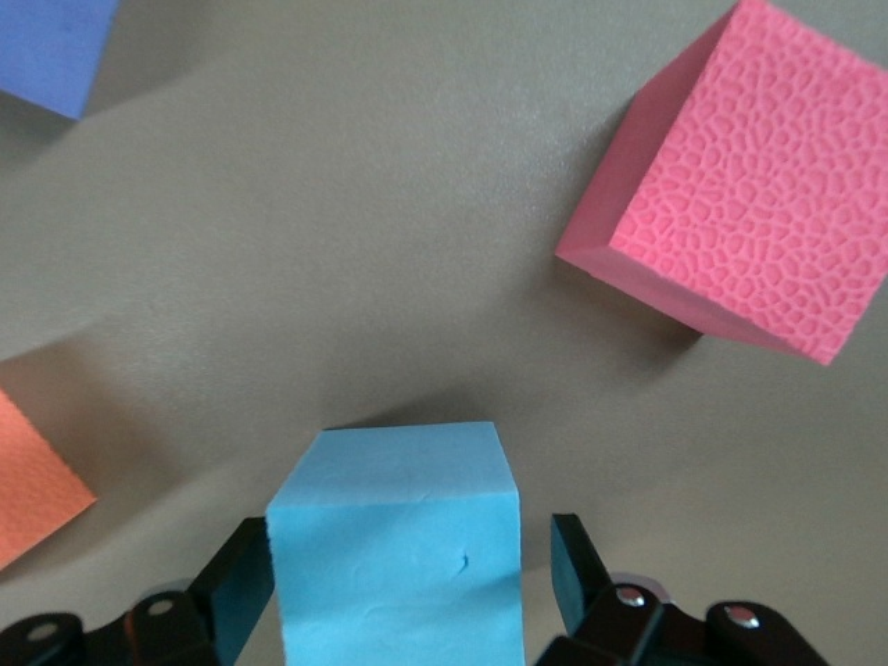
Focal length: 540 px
(1) With col = int(2 * x / width), which index would the red cube seen at (736, 181) get, column 0 or column 1?
Solution: Column 1
(2) If this photo were converted to a disparity image with closer points shown lighter, which would be lighter, the red cube seen at (736, 181) or the orange cube seen at (35, 479)?
Solution: The red cube
(3) If the left and right halves of the photo were swapped, would the orange cube seen at (35, 479) end up in the left half?
Solution: No
(4) Judging sizes from this photo as if everything were the same distance away, would you overestimate or underestimate the size of the orange cube seen at (35, 479) relative to the red cube seen at (736, 181)?
Solution: Underestimate
(5) To stop the blue cube seen at (394, 543) from being pushed sideways into the red cube seen at (736, 181), which side of the blue cube seen at (394, 543) should a stopper go on, right or left, as the camera sees it?
Solution: Right
(6) In pixel coordinates where y counts downward from the top row, which of the blue cube seen at (394, 543) or the red cube seen at (736, 181) has the larger y value?
Solution: The blue cube
